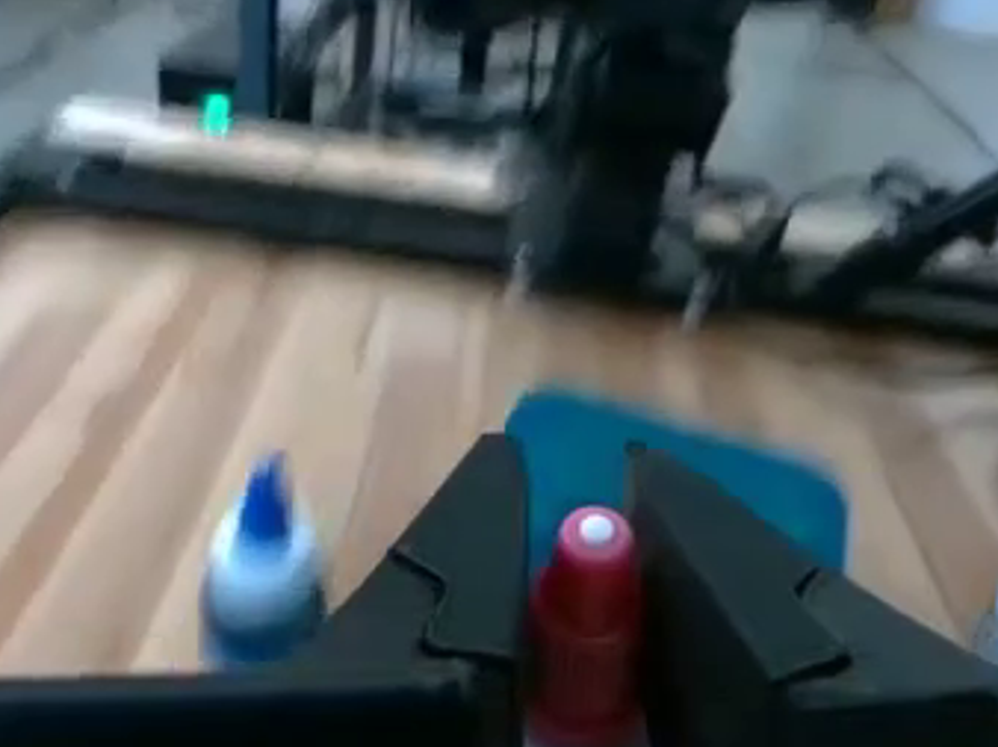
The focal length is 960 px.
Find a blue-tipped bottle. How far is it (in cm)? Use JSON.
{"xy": [264, 603], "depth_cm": 24.0}
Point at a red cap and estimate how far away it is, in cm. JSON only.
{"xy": [586, 594], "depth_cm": 8.5}
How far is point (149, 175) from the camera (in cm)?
60.7
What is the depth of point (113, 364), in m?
0.463
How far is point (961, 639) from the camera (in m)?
0.383
